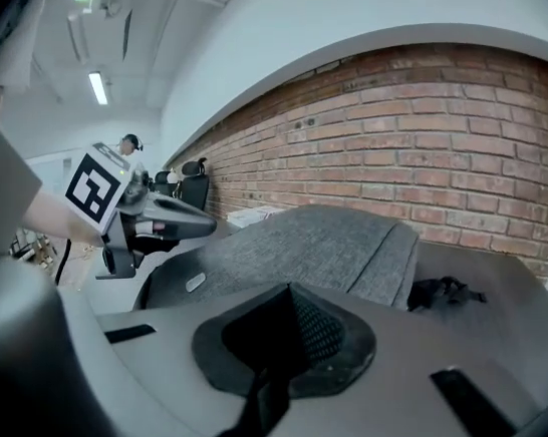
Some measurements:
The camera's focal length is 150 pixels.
**what depth is point (209, 86) at**
The camera is separated from point (209, 86) by 92.1 centimetres.

**Point (274, 161) — depth?**
Point (274, 161) lies at roughly 77.2 centimetres from the camera.

**What is the distance between the camera and point (300, 182)?**
Point (300, 182) appears at a camera distance of 68.1 centimetres.

**How much distance separates the camera from point (314, 86)?**
Point (314, 86) appears at a camera distance of 50.7 centimetres.

**What's the depth to point (394, 126)?**
Point (394, 126) lies at roughly 35.2 centimetres from the camera.

**distance camera point (388, 104)**
Point (388, 104) lies at roughly 34.1 centimetres from the camera.

**Where along the depth axis is point (231, 180), counting from the camera?**
Point (231, 180) sits 113.3 centimetres from the camera.

**How far is point (274, 161) from point (300, 182)?**
The 3D distance between point (274, 161) and point (300, 182) comes to 20.4 centimetres.

